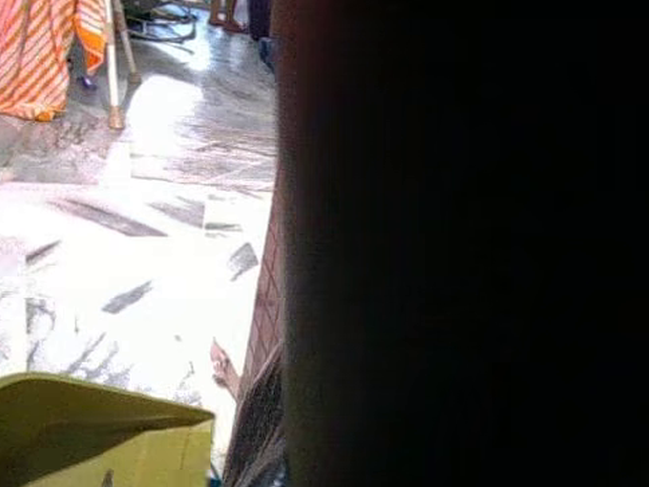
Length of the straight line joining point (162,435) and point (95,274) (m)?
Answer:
Roughly 0.748 m.
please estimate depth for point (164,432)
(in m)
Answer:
Maybe 0.661 m.
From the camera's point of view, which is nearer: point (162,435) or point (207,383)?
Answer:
Point (162,435) is nearer.
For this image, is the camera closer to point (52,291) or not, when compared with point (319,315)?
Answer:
nope
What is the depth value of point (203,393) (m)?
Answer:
The depth is 1.057 m.
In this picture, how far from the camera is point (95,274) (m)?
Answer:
1.303 m.
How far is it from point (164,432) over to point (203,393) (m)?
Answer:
I get 0.402 m.
